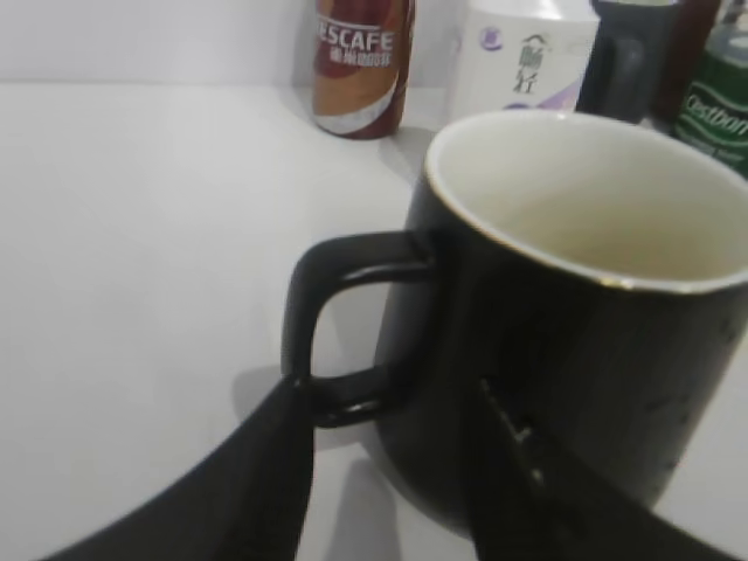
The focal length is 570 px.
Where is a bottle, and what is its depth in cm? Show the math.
Position in the image: (365, 35)
Edges: (314, 66), (408, 70)
Span in the image = sqrt((408 - 314)^2 + (70 - 66)^2) = 94 px
Physical span: about 5.3 cm
Depth = focal length * physical span / span in the image = 570 * 5.3 / 94 = 32.1 cm
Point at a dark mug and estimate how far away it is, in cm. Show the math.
Position in the image: (554, 209)
Edges: (418, 500), (611, 120)
Span in the image = sqrt((611 - 418)^2 + (500 - 120)^2) = 426 px
Physical span: about 11.4 cm
Depth = focal length * physical span / span in the image = 570 * 11.4 / 426 = 15.3 cm
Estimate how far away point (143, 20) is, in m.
0.357
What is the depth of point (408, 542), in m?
0.146
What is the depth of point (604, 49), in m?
0.321
